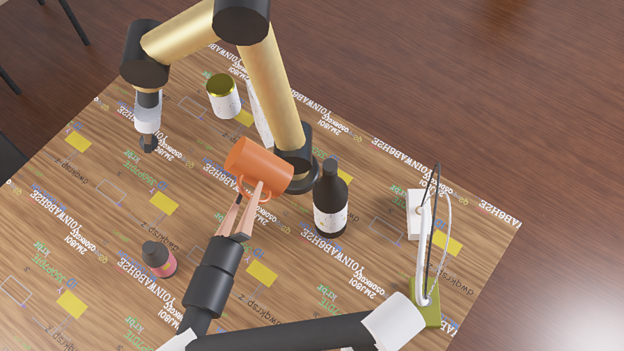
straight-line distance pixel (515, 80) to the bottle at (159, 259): 1.9 m
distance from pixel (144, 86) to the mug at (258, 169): 0.3 m
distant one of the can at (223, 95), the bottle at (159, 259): the can
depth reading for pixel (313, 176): 1.4 m
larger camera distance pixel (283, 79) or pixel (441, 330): pixel (441, 330)
